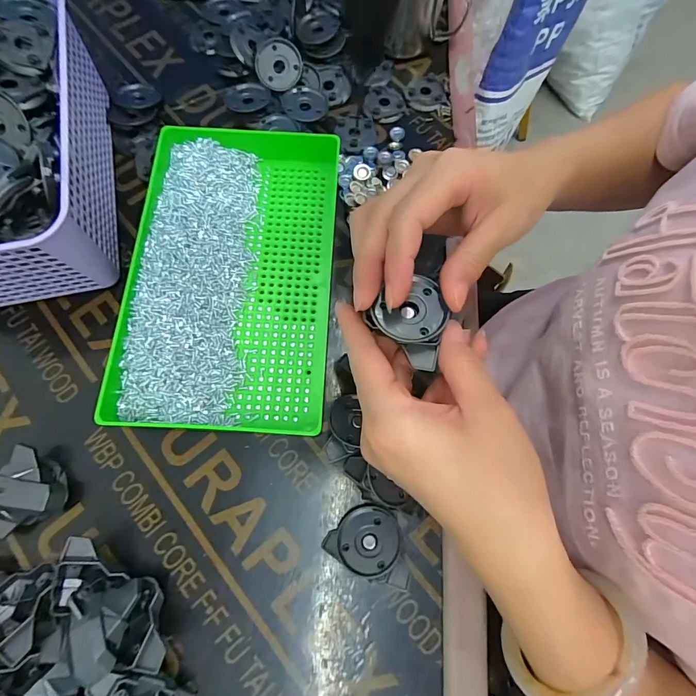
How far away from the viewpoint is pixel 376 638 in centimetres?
24.9

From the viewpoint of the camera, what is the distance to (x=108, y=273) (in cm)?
30.1

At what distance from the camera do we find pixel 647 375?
19.3 cm

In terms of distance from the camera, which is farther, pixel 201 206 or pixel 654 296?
pixel 201 206

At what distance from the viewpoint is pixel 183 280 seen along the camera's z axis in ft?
0.910

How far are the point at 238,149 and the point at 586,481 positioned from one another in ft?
1.162

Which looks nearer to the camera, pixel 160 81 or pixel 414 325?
pixel 414 325

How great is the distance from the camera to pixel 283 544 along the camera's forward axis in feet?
0.866

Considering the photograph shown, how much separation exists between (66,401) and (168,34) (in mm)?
381

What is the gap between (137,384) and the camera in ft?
0.861

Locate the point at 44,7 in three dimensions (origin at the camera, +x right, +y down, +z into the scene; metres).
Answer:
(-0.230, -0.257, 0.286)

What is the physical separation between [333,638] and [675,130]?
16.49 inches

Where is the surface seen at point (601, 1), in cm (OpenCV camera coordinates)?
(72.1, -98.5, 107.8)

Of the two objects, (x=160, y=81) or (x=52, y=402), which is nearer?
(x=52, y=402)

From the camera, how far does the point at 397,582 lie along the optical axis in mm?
237

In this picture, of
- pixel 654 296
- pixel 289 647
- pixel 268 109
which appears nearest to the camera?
pixel 654 296

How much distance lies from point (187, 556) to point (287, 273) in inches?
8.60

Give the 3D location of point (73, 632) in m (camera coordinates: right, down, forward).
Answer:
(-0.158, 0.164, 0.219)

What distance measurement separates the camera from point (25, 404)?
0.286m

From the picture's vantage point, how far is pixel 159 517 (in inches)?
10.51

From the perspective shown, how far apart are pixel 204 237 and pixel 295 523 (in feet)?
0.730

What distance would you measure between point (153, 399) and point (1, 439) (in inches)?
4.96

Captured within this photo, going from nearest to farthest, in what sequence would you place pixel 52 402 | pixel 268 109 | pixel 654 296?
pixel 654 296 → pixel 52 402 → pixel 268 109
